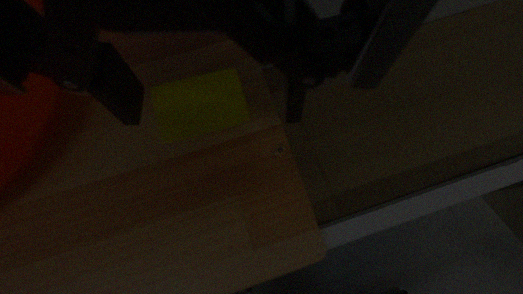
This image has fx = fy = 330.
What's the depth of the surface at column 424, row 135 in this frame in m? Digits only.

0.294

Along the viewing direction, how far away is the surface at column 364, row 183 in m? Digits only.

0.277

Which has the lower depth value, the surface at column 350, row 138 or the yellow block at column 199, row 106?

yellow block at column 199, row 106

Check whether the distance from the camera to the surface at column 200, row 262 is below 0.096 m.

No.

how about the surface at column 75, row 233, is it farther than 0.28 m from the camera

No.

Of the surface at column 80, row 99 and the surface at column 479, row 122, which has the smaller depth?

surface at column 80, row 99

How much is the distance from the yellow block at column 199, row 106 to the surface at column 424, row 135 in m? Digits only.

0.209

